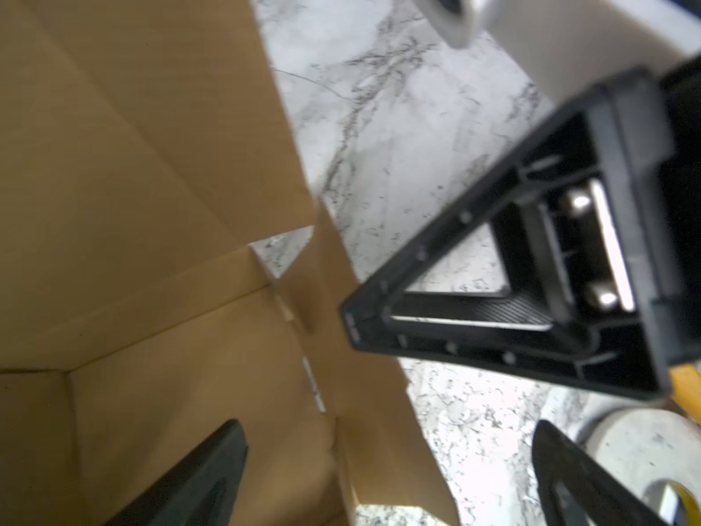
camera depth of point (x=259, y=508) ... 186 millimetres
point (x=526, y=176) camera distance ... 64 millimetres
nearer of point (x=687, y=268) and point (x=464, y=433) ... Point (x=687, y=268)
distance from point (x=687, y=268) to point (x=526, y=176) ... 37 millimetres
